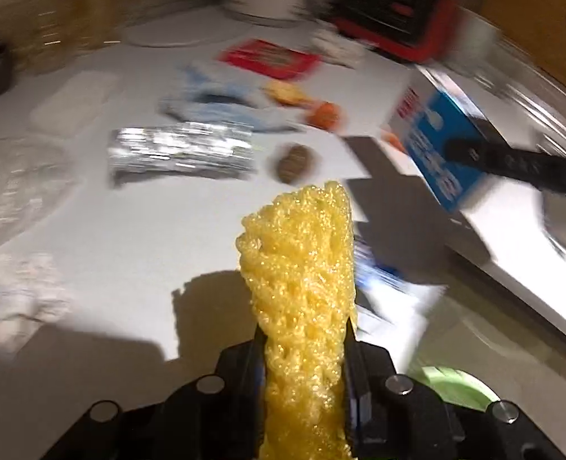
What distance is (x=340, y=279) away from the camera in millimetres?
110

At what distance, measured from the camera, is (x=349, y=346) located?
93 millimetres

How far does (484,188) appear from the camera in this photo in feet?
0.718

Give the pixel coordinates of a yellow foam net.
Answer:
(298, 255)

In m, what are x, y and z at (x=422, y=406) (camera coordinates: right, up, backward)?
(0.030, -0.038, -0.064)

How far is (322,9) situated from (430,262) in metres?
0.588

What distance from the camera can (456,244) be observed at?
0.289 metres

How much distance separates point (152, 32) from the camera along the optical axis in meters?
0.468

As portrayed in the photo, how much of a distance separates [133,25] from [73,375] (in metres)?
0.552

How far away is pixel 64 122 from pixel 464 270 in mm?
404

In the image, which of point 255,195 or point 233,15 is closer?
point 255,195

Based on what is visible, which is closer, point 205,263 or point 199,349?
point 199,349

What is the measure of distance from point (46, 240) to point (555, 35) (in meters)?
1.037

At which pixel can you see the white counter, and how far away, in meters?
(140, 266), 0.219 meters

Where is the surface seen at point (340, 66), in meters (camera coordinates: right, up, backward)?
(0.084, 0.247, -0.480)

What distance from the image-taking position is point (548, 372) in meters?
0.312

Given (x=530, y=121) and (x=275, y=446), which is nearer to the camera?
(x=275, y=446)

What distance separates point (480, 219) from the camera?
1.051ft

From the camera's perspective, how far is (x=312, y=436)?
8.0 centimetres
